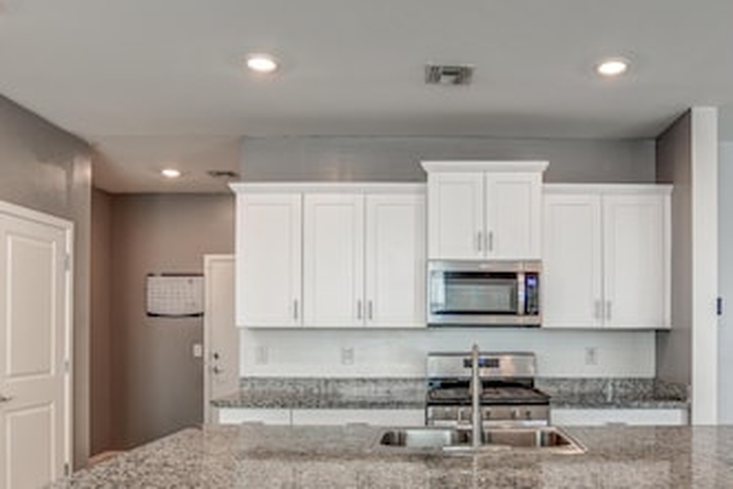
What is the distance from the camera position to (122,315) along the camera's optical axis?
6790mm

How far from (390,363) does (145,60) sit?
2.31m

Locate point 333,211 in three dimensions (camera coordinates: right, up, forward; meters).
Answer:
(-0.19, 0.19, 4.34)

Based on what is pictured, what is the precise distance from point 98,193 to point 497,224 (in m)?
4.22

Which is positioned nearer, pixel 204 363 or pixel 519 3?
pixel 519 3

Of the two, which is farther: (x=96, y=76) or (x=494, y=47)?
(x=96, y=76)

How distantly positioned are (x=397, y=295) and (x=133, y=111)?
190cm

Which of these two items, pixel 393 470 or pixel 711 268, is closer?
pixel 393 470

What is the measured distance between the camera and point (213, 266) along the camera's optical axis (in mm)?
6619

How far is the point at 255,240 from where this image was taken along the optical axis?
4.38 m

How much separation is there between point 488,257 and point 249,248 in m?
1.51

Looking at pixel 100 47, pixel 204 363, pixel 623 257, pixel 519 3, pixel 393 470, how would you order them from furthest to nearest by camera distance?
1. pixel 204 363
2. pixel 623 257
3. pixel 100 47
4. pixel 519 3
5. pixel 393 470

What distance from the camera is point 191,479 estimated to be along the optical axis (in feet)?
5.88

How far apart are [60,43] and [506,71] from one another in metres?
2.04

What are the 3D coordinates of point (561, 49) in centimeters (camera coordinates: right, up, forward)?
(89, 87, 308)

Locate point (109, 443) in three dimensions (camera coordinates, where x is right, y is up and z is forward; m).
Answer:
(-2.44, -1.94, 6.60)

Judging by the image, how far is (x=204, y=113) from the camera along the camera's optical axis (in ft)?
14.0

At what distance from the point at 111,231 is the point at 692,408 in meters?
5.48

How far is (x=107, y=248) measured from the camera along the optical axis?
22.3 ft

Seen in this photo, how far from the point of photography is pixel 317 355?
4564 millimetres

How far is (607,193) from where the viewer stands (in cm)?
418

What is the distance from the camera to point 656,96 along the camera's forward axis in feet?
11.9

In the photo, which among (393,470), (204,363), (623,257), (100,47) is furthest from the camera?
(204,363)
